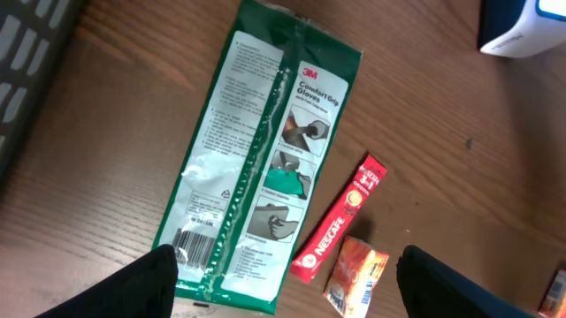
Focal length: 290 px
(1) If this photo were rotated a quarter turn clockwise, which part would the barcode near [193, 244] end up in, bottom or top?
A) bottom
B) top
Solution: B) top
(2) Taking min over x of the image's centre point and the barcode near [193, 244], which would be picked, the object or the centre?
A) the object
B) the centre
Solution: A) the object
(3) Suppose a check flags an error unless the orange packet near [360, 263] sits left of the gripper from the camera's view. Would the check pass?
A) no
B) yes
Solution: A) no
